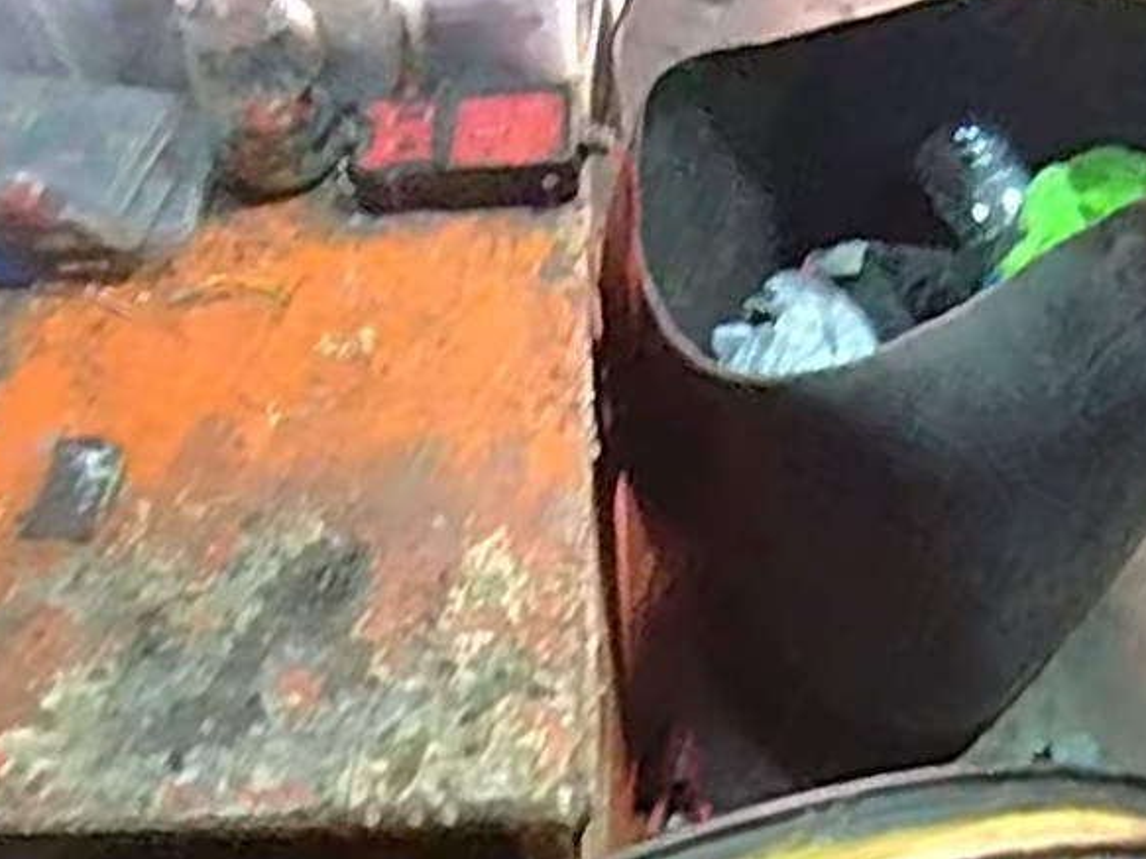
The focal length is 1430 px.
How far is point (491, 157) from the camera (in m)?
0.674
